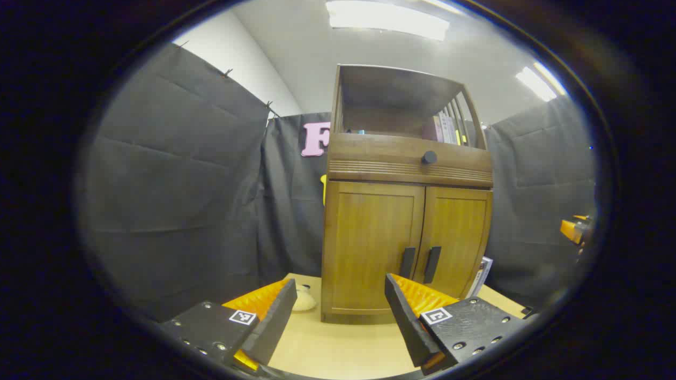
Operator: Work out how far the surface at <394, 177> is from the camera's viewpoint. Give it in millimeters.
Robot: 376
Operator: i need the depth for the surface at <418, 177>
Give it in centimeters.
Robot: 36.4
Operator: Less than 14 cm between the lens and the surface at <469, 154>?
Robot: no
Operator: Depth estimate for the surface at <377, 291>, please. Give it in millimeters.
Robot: 352
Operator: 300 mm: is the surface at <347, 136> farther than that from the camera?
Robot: yes
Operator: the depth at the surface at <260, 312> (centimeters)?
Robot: 6.6
